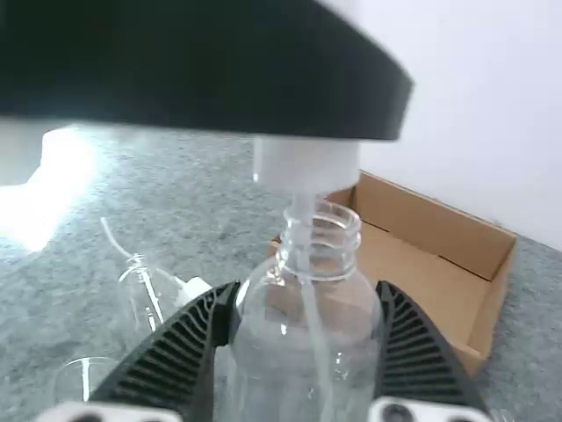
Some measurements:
[request] Depth reading at the bottle @ <306, 338>?
[reply] 10 cm
[request] What is the depth value of pixel <97, 164>?
[reply] 45 cm
[request] does pixel <42, 185> sit further than 30 cm away from the lens
Reply YES or NO.
[reply] YES
[request] How far is the bottle @ <306, 338> away from pixel <42, 185>?
[reply] 40 cm
